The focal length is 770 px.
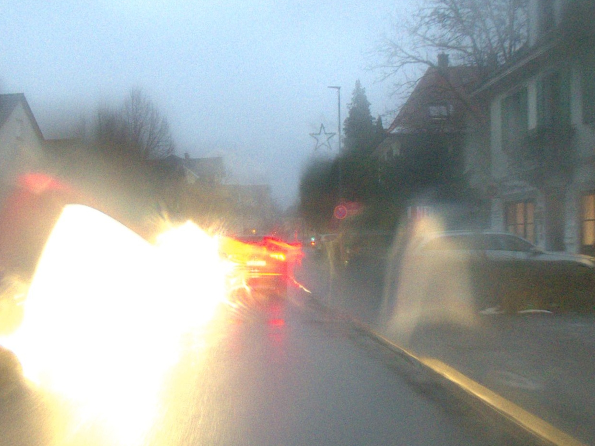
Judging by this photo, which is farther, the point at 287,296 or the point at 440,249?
the point at 287,296

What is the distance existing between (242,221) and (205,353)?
1059 centimetres

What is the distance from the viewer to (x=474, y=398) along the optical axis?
7.80m

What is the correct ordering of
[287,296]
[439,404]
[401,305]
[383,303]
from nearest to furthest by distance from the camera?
1. [439,404]
2. [401,305]
3. [383,303]
4. [287,296]

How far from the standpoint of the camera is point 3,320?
8404 mm

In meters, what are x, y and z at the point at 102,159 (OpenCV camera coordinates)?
(-12.02, -3.71, 47.26)

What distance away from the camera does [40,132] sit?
176ft

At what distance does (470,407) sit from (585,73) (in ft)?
50.6

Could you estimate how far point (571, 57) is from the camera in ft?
69.8

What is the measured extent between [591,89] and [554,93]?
239 centimetres

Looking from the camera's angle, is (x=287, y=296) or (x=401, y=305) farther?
(x=287, y=296)

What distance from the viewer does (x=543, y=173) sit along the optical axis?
2099 cm

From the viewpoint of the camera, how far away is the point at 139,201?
47.8 metres

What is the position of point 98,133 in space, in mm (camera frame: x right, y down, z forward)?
(-12269, -5230, 47275)

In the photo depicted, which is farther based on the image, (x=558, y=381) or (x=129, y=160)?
(x=129, y=160)

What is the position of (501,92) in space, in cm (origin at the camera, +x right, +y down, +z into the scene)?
(694, -424, 2678)

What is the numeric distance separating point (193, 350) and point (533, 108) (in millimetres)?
16664

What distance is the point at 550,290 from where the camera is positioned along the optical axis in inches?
575

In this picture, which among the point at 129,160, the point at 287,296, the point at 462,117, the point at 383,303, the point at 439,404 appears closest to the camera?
the point at 439,404

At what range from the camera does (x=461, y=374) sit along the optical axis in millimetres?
8469

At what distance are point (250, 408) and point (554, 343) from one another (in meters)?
5.19

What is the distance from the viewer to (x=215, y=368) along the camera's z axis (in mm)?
9020

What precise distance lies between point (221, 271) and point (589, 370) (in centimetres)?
1369
